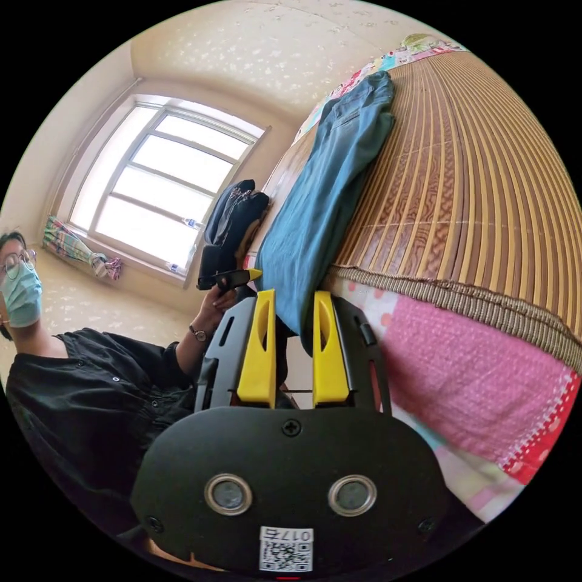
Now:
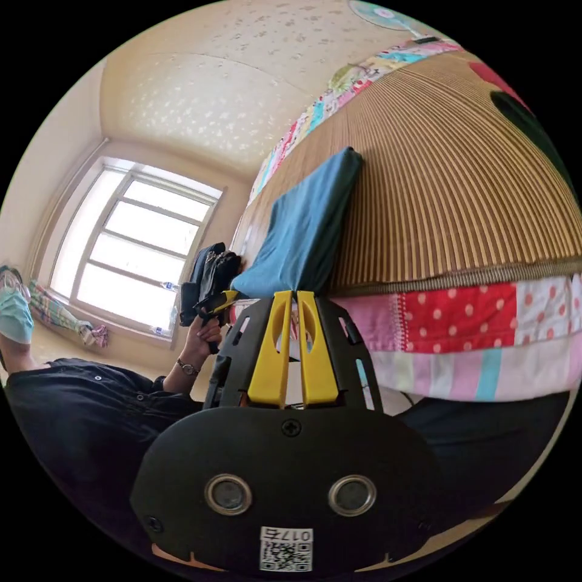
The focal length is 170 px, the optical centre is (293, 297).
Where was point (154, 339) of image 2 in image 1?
[169, 275]
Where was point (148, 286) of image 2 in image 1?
[169, 221]
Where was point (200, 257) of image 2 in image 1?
[224, 194]
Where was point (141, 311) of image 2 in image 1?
[159, 246]
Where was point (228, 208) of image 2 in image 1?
[268, 149]
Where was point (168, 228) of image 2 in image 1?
[200, 163]
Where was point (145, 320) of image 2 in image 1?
[162, 255]
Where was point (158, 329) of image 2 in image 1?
[174, 266]
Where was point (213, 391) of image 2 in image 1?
on the gripper
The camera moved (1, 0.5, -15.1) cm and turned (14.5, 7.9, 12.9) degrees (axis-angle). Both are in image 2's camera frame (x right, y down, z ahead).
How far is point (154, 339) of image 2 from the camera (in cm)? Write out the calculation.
Match in image 1: (169, 275)
Lens distortion: too large to triangulate
Estimated depth ≈ 138.4 cm
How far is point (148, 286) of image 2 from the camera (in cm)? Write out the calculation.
Match in image 1: (169, 221)
Lens distortion: too large to triangulate
Estimated depth ≈ 149.8 cm
